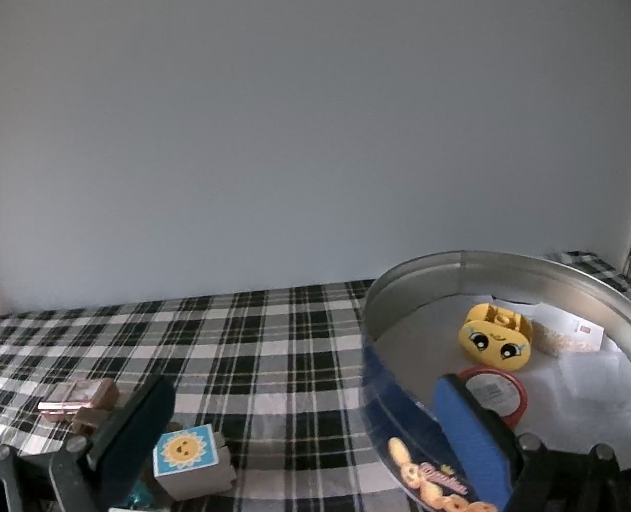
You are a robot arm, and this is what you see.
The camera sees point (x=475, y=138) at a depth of 13 inches.
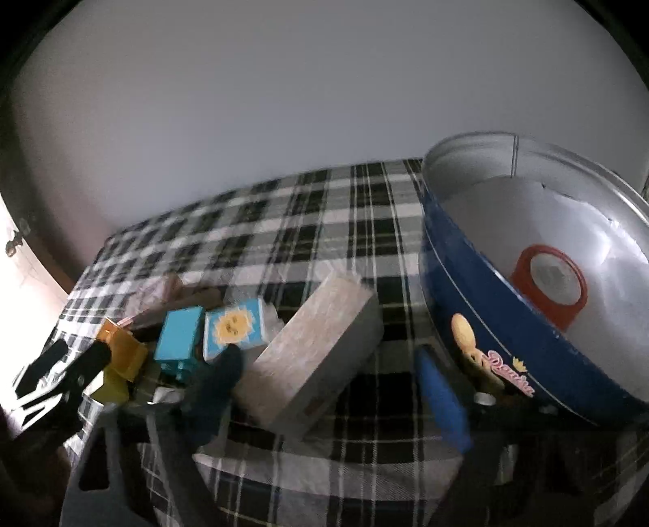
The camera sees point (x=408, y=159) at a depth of 11 inches.
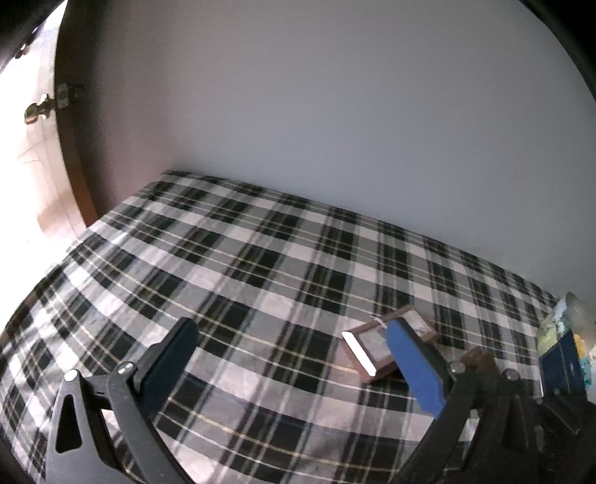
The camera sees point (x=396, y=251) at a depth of 10 inches.
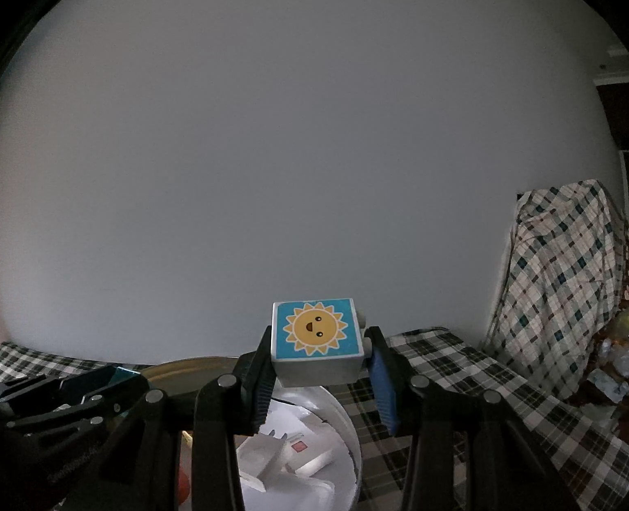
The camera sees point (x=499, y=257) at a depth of 18 inches.
